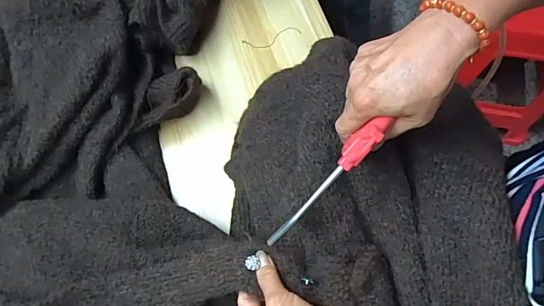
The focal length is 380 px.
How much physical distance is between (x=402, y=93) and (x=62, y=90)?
42.5 cm

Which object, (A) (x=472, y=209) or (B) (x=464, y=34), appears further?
(A) (x=472, y=209)

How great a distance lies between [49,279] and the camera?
444mm

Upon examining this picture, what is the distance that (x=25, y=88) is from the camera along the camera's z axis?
0.505 m

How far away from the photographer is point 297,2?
0.666 m

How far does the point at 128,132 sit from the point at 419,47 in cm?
40.5

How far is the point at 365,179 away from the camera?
1.299ft

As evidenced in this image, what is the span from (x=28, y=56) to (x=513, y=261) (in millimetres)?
598

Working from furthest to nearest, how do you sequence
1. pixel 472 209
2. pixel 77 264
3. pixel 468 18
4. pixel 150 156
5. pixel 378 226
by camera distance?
pixel 150 156 → pixel 77 264 → pixel 378 226 → pixel 472 209 → pixel 468 18

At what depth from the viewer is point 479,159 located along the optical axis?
36.2 centimetres

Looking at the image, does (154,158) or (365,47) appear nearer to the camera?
(365,47)

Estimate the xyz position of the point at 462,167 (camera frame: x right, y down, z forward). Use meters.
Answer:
(0.182, 0.013, 0.361)

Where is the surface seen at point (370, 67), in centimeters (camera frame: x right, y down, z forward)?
(8.5, -7.4, 32.3)

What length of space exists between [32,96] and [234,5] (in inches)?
13.73

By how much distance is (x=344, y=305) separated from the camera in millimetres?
365

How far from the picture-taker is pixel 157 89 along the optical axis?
0.562 m

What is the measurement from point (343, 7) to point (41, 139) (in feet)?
2.155

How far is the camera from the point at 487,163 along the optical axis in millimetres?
359

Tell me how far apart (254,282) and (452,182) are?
0.701ft

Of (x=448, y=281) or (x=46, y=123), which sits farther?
(x=46, y=123)

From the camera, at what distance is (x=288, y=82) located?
0.452 m

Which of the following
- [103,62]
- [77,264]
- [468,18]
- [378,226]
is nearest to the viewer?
[468,18]

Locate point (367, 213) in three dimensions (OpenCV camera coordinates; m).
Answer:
(0.098, 0.062, 0.394)
